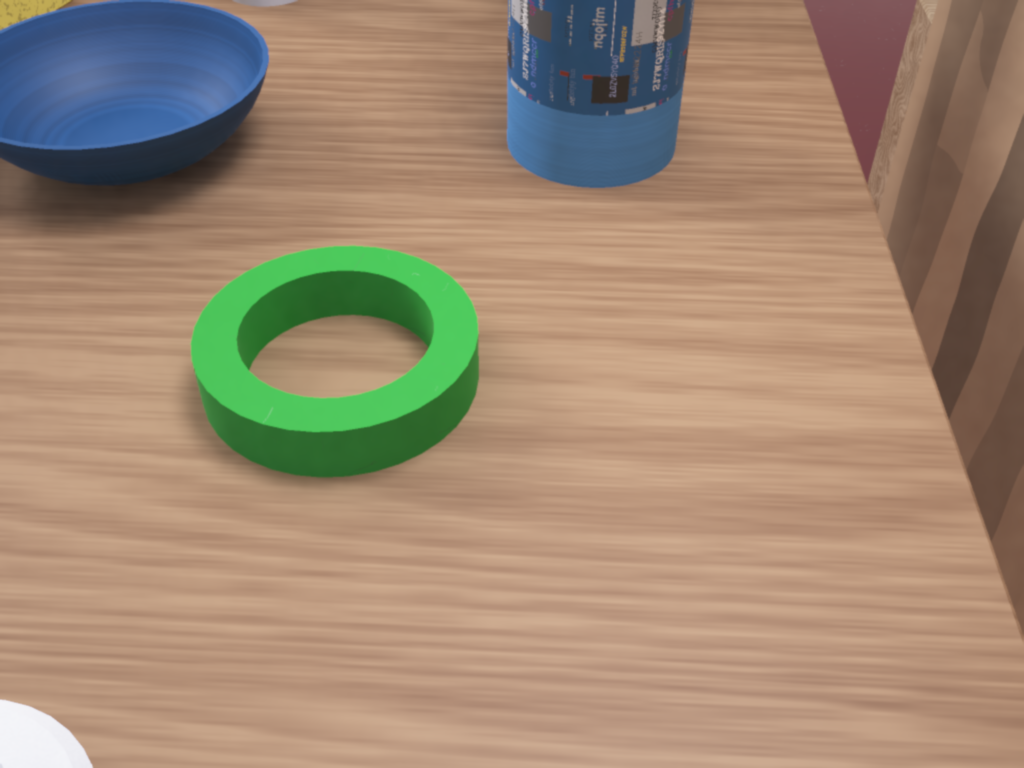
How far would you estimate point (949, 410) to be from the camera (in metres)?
0.714

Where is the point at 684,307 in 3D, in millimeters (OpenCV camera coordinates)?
(75, -33, 477)

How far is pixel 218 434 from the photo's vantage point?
0.417m

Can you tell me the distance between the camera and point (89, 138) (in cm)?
56.6

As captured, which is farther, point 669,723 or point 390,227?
point 390,227

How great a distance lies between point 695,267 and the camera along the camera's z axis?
498 millimetres

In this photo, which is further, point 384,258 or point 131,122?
point 131,122

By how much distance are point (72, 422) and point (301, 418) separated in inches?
3.90

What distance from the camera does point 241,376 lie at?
407 mm

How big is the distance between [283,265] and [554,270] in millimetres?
120

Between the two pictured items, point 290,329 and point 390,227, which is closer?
point 290,329

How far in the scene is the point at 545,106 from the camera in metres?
0.523

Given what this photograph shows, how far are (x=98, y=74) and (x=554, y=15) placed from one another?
0.263 m

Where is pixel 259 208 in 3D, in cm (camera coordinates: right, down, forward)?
(-12.1, -8.4, 52.9)

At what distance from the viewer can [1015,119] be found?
629 millimetres

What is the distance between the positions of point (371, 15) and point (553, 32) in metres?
0.226

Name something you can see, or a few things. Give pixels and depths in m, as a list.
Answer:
- bowl (125, 88): 0.596 m

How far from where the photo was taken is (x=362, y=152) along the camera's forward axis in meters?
0.566
